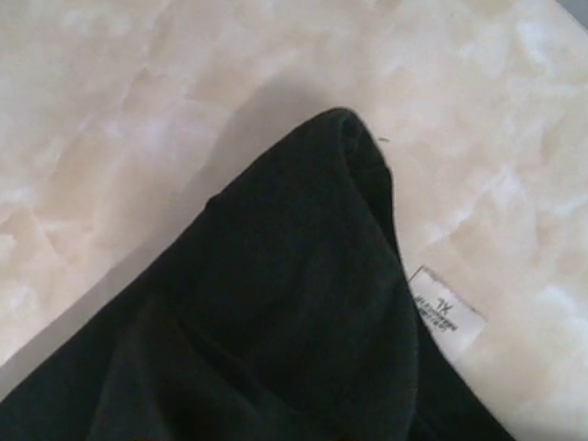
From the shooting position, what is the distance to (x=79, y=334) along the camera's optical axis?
189mm

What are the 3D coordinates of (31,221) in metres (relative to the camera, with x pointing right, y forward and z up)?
(-0.104, 0.203, 0.000)

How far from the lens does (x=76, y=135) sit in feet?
0.689

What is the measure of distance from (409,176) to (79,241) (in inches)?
5.04

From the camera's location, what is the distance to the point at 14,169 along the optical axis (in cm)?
20.8

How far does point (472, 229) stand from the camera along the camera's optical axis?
202 millimetres

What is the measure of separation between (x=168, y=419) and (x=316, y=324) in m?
0.059

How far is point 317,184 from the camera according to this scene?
7.58 inches

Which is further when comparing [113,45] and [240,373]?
[113,45]

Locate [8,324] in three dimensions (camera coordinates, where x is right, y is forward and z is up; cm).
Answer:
(-11.1, 19.5, -4.0)

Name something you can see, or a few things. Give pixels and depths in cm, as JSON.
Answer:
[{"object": "white tag", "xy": [447, 320], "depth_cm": 19.6}]

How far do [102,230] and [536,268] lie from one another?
161mm

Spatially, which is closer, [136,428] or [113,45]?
[136,428]

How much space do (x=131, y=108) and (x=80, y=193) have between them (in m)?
0.040

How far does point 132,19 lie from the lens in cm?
22.0

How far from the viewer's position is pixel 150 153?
0.684 ft

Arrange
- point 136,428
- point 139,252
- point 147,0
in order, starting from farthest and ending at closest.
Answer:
point 147,0 → point 139,252 → point 136,428

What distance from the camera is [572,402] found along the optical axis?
0.190 metres
